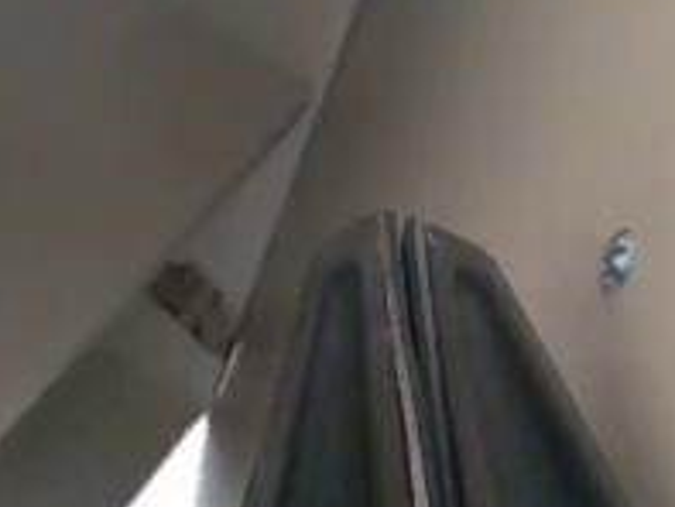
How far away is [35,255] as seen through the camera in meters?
0.363

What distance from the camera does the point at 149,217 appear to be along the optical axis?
1.270ft

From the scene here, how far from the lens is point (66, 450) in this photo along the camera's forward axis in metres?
0.563

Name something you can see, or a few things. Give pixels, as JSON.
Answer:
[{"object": "small screw", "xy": [618, 258]}]

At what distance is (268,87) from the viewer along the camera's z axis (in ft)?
1.489

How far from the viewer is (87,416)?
1.905 feet

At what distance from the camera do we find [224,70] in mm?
453

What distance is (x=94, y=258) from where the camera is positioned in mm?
369
